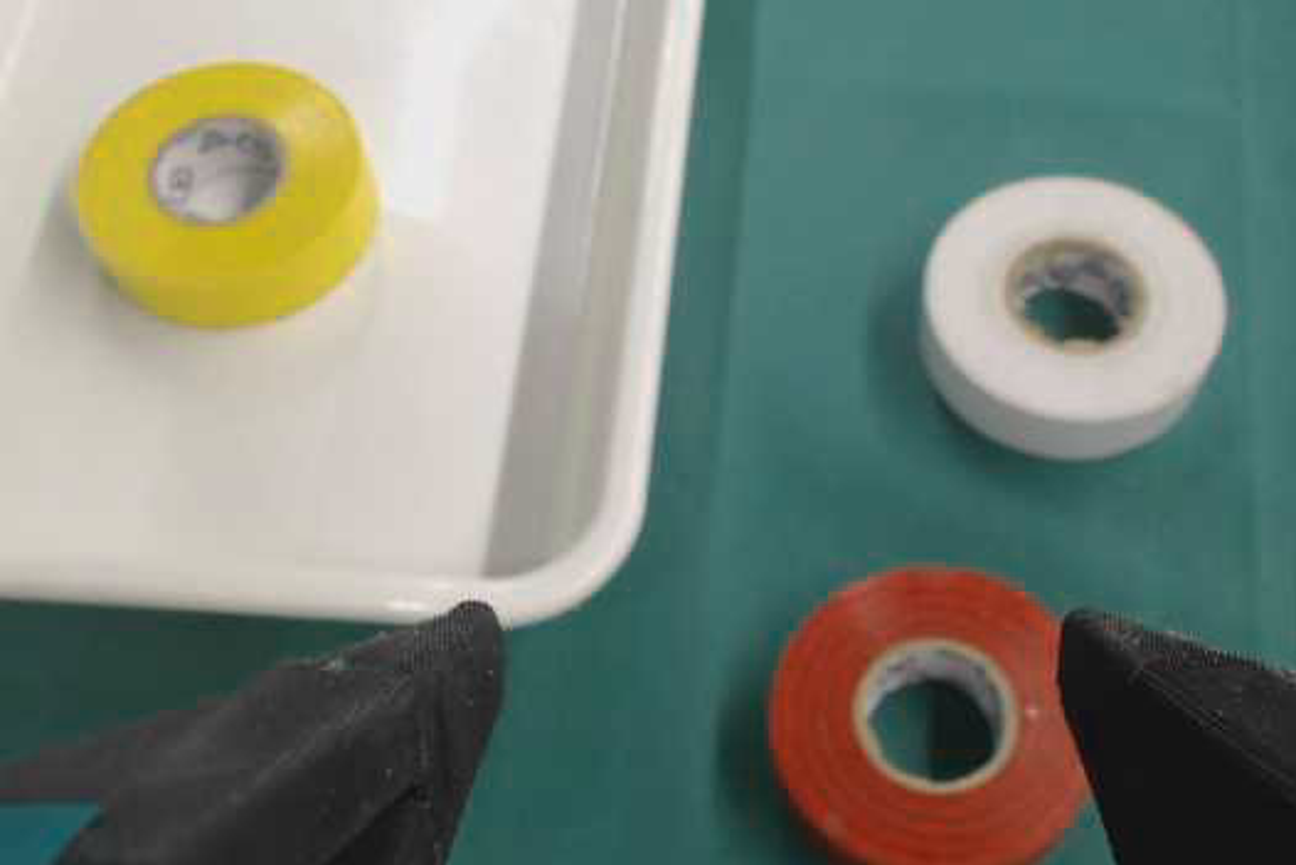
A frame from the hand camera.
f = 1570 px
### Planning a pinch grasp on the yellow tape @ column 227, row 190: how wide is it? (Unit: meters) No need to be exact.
approximately 0.07 meters

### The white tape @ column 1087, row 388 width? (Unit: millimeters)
approximately 77 millimeters

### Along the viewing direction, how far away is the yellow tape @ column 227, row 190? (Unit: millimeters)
approximately 425 millimeters

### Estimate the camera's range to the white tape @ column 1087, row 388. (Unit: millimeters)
approximately 389 millimeters

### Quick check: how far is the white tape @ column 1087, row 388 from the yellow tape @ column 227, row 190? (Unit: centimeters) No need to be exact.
approximately 24 centimeters

